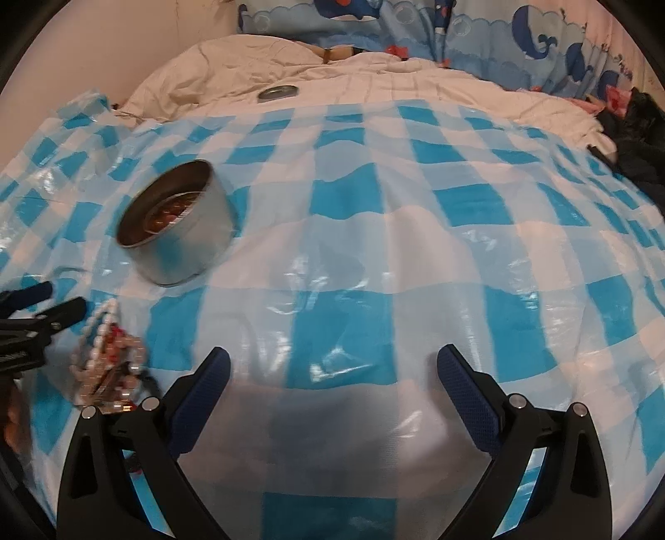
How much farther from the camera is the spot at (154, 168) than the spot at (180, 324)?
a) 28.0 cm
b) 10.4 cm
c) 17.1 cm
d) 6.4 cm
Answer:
b
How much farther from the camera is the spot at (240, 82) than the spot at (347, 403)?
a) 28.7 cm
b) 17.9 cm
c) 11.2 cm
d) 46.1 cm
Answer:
d
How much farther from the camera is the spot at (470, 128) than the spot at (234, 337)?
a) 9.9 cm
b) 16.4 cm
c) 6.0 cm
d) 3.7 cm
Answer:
b
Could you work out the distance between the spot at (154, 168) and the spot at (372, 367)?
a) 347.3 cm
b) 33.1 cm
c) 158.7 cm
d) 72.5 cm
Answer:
b
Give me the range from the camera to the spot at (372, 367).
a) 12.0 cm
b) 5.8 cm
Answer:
a
